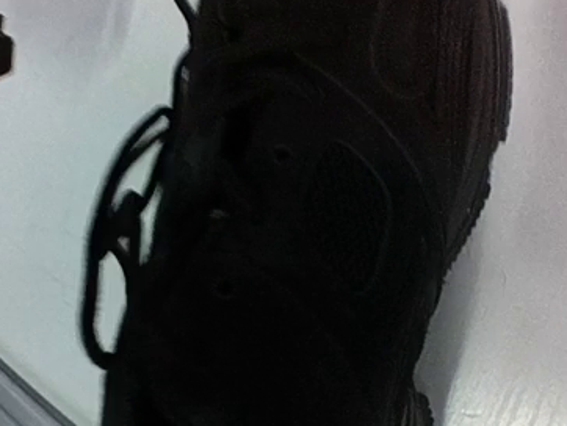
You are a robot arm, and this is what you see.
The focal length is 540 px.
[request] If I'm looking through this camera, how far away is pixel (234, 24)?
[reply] The depth is 13.3cm.
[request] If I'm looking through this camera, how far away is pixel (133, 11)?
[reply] The depth is 25.2cm.
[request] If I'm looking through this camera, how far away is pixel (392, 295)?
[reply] The depth is 11.0cm.
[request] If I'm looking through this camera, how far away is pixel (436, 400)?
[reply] The depth is 17.4cm.
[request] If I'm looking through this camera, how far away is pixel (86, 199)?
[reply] The depth is 26.7cm.
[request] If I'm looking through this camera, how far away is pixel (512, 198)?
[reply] The depth is 16.3cm.
